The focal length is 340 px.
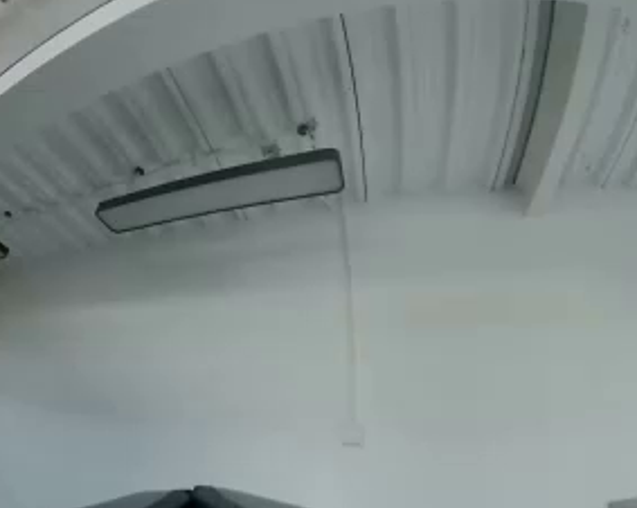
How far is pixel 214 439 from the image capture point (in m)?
1.336

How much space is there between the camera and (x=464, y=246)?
1.766 meters

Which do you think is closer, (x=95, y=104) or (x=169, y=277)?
(x=95, y=104)

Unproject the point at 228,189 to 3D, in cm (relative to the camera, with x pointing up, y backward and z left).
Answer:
(27.3, -137.9, 35.8)

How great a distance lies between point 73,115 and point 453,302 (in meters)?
2.002

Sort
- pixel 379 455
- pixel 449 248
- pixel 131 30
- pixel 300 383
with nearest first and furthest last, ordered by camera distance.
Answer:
pixel 131 30 → pixel 379 455 → pixel 300 383 → pixel 449 248

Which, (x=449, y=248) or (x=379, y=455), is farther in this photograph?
(x=449, y=248)

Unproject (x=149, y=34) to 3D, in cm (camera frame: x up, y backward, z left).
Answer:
(75.0, -95.2, 48.7)

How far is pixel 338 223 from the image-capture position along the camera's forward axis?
195.0cm

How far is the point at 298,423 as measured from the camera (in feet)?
4.459

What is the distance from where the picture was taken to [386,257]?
5.868 feet

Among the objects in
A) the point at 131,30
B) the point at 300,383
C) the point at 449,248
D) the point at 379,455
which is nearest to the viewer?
the point at 131,30

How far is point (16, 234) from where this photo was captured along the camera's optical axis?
194.2 centimetres

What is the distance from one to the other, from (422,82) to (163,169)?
4.258 feet

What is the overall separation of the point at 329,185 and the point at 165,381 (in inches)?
48.81

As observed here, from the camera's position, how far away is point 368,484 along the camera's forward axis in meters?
1.193

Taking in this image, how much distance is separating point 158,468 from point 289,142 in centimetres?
170.1

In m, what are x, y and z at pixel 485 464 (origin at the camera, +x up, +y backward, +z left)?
(-0.769, -1.199, -0.708)

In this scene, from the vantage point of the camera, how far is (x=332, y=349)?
154.3cm

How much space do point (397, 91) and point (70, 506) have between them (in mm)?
2582

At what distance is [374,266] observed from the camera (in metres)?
1.765

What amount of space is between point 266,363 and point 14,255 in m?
2.503

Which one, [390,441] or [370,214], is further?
[370,214]
